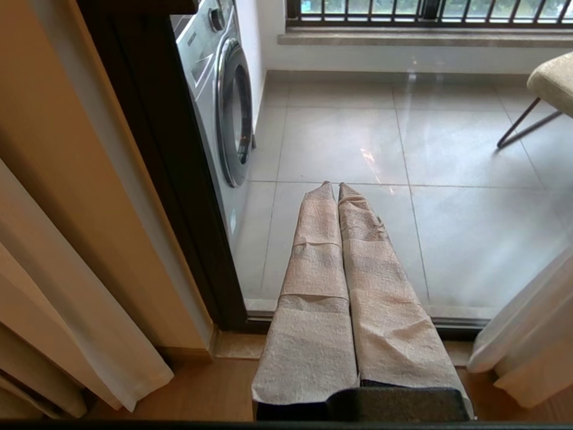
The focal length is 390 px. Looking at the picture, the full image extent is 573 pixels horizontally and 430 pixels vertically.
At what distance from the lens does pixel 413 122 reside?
1.94 meters

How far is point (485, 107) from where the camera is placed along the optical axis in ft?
6.50

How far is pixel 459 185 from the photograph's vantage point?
165.2cm

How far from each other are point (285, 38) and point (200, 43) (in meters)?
1.17

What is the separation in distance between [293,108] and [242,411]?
1.47 m

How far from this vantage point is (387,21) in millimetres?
2001

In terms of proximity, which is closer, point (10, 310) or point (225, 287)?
point (10, 310)

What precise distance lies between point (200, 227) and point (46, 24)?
479 millimetres

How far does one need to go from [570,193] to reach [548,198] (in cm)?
10.8

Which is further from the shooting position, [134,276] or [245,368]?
[245,368]

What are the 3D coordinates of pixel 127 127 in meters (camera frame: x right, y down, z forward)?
(-0.263, -0.144, 0.667)

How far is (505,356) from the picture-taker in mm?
1048

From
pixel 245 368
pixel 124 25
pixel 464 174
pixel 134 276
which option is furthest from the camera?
pixel 464 174

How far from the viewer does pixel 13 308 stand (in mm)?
725

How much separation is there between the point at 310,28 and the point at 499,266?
4.825ft

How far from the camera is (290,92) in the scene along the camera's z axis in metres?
2.15

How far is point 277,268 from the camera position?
144.2 cm

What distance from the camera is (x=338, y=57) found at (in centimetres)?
209.1

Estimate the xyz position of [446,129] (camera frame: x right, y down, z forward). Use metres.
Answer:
(0.792, -0.418, 1.891)

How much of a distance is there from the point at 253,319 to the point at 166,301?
37.8cm

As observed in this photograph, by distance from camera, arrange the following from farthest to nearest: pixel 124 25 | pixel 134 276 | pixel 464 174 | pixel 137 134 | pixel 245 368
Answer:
pixel 464 174, pixel 245 368, pixel 134 276, pixel 137 134, pixel 124 25

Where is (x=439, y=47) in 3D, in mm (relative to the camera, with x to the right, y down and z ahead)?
(790, -859, 1983)
